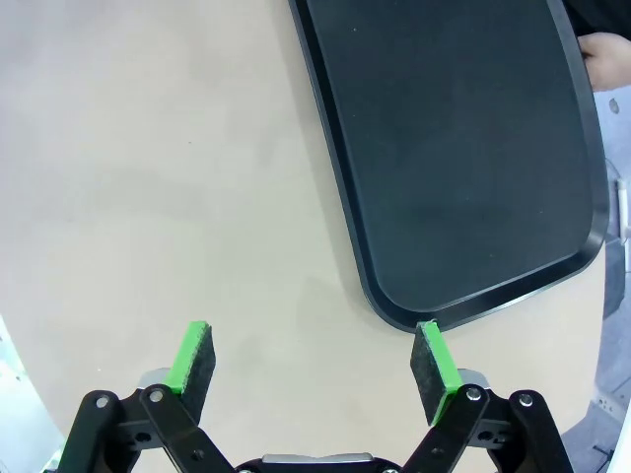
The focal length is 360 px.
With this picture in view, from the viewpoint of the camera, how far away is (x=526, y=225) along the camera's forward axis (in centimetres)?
26.9

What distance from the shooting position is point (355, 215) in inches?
9.68

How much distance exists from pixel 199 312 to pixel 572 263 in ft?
1.090

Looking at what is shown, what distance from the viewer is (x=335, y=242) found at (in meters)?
0.256

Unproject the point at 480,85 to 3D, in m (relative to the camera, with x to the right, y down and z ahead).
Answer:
(0.130, -0.127, 0.243)

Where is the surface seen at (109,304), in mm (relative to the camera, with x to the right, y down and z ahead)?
(-162, 47, 245)

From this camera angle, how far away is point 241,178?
0.788 feet

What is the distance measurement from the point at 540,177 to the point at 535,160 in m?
0.016

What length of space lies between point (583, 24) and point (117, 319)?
0.531m

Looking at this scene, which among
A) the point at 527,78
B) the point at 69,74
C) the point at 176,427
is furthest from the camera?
the point at 527,78

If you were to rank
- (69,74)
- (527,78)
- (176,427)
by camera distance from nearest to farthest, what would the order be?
1. (176,427)
2. (69,74)
3. (527,78)

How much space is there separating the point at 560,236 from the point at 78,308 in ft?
1.395

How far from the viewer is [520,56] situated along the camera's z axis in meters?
0.241

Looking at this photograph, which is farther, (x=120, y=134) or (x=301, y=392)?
(x=301, y=392)

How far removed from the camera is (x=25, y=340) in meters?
0.240

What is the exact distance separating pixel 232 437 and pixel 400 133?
28.6cm

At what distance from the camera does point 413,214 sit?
0.838ft

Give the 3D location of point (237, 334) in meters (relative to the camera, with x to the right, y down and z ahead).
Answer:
(-0.060, 0.068, 0.260)

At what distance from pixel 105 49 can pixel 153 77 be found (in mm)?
52

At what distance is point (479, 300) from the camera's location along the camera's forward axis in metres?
0.272

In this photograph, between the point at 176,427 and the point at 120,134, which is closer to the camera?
the point at 176,427

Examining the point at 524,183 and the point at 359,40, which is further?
the point at 524,183

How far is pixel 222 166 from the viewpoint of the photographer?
237 millimetres
